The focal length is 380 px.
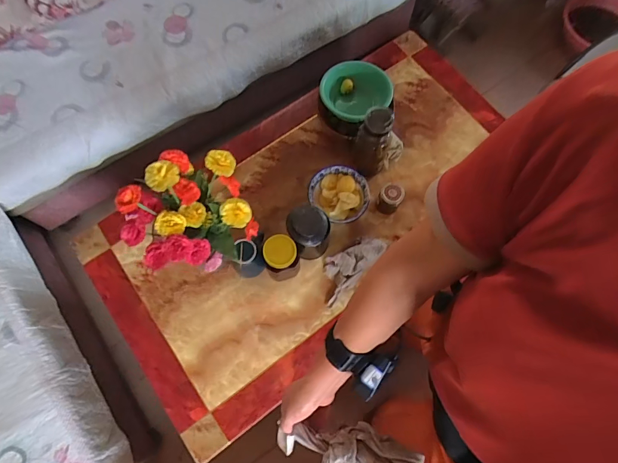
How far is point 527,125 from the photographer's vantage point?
0.800ft

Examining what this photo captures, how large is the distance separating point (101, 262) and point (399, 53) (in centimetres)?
106.8

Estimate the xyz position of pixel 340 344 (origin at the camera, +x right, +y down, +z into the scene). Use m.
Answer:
(0.043, 0.152, 0.514)

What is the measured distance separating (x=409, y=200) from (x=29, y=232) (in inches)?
51.01

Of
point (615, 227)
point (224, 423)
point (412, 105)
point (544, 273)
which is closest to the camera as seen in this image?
point (615, 227)

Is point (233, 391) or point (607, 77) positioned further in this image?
point (233, 391)

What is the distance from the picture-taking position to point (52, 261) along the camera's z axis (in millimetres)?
1351

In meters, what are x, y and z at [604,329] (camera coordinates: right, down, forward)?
(0.159, 0.052, 0.205)

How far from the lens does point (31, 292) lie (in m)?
1.103

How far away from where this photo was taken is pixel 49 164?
1176mm

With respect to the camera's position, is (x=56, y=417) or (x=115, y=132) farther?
(x=115, y=132)

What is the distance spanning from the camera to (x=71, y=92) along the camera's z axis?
1.230m

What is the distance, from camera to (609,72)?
0.682 ft

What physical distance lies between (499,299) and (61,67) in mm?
1567

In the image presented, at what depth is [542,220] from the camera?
9.06 inches

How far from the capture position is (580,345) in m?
0.217

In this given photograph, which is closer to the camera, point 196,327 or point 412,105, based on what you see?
point 196,327

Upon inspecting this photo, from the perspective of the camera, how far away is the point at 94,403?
3.429 ft

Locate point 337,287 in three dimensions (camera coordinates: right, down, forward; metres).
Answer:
(0.071, 0.139, 0.944)

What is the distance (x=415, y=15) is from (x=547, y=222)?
176.2 cm

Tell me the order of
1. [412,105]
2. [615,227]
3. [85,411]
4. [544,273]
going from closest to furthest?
[615,227]
[544,273]
[85,411]
[412,105]

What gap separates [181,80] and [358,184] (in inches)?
27.37

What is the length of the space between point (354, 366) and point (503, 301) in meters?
0.296
